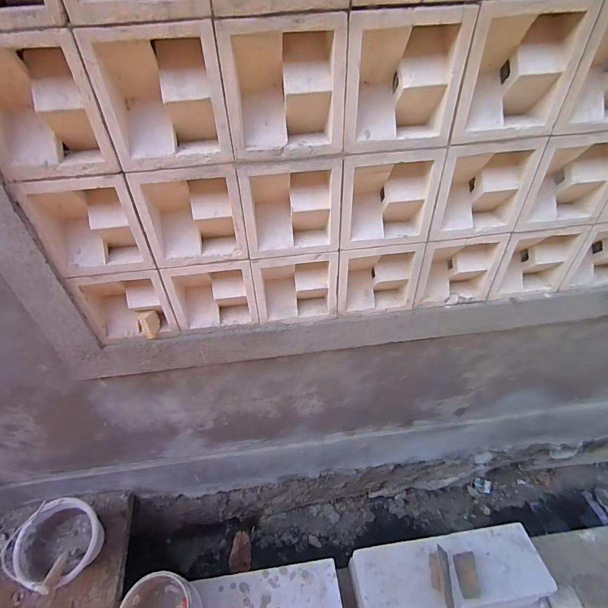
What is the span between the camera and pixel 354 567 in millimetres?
1050

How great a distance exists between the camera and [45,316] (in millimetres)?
772

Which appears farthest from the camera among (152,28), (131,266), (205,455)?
(205,455)

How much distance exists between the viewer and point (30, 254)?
69.0 cm

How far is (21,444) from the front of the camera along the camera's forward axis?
1.03 m

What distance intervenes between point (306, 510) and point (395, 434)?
61.2 cm

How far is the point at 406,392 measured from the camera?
3.790ft

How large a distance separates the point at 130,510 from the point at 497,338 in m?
1.34

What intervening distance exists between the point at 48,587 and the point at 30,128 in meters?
1.14

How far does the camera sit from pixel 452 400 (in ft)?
3.95

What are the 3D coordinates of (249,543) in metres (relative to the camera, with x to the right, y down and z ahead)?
(-0.238, 1.048, 1.476)

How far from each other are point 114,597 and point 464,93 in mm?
1604

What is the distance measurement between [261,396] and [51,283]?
608 millimetres

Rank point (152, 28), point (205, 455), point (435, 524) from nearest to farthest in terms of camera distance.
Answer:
point (152, 28) < point (205, 455) < point (435, 524)

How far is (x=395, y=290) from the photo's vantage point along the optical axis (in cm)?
95.5

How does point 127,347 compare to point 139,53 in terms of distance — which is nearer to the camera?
point 139,53

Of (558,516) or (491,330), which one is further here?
(558,516)

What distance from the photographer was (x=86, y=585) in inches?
41.26

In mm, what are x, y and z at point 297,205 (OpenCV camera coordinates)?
(-15, -195, 741)

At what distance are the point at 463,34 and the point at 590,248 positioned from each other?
0.63 meters

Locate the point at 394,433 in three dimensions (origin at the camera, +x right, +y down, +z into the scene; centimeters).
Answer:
(33.2, 47.9, 129.1)

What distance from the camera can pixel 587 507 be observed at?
5.228ft

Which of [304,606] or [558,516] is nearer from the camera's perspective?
[304,606]
